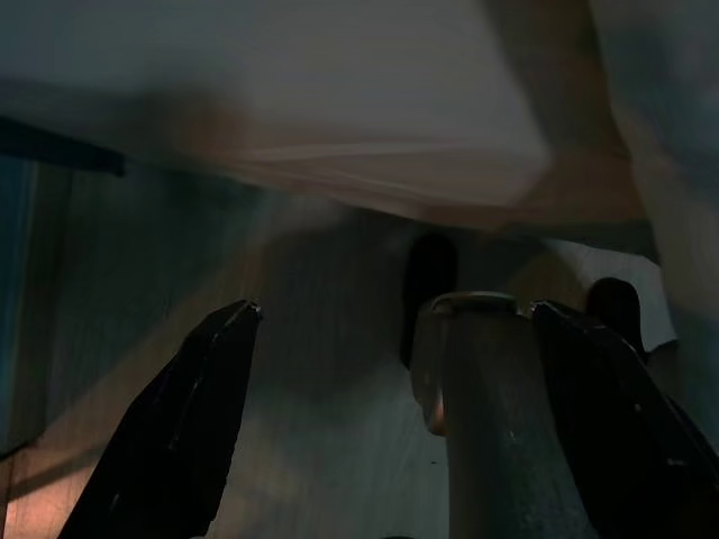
> Compute the norm of the vector from the point at [309, 376] to the point at [19, 499]. Report lengths in metres. A rough figure will do. Tell me briefly.
I get 0.47 metres.
> From this vantage point, how far off is the point at [19, 499]? Report lengths in metres. A rough figure will do. Tell me briefly.
Roughly 0.67 metres from the viewpoint.
> If I'm looking through this camera, how far away is the point at [588, 328]? Report lengths in metres. A rough figure will do. Tell me briefly.
Its depth is about 0.09 metres.
> Checking: how far is the point at [588, 328] from the point at [284, 101]? Report lengths in metres. A rough figure will do. Tell me briefly.
The distance is about 0.20 metres.
> which one is more distant the point at [554, 261] or the point at [284, 101]
Tell me briefly.
The point at [554, 261], it's more distant.
> whats closer to the camera the point at [487, 176] or the point at [54, 467]
Tell me briefly.
It looks like the point at [487, 176] is nearer.
